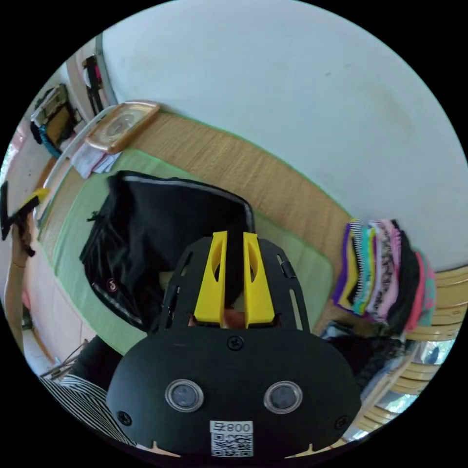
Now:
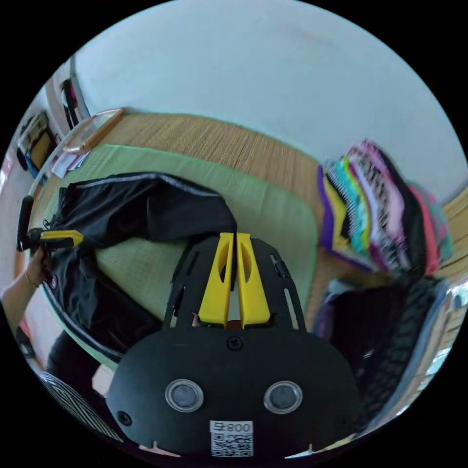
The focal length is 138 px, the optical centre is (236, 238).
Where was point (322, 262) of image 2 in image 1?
[329, 309]
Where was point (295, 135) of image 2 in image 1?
[337, 190]
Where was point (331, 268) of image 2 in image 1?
[332, 314]
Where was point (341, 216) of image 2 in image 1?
[352, 283]
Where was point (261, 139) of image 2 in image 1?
[305, 186]
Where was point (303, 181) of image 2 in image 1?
[332, 238]
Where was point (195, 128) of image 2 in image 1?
[245, 161]
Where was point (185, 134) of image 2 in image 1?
[234, 167]
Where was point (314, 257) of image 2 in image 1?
[322, 305]
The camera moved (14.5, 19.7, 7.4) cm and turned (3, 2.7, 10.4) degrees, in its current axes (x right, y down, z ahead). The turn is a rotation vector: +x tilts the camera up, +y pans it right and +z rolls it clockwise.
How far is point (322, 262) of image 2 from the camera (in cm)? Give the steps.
Same point in image 1: (329, 309)
Lens distortion: too large to triangulate
Depth by eye ≈ 45.4 cm
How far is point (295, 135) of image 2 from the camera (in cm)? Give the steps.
Same point in image 1: (337, 190)
Lens distortion: too large to triangulate
Depth by eye ≈ 51.3 cm
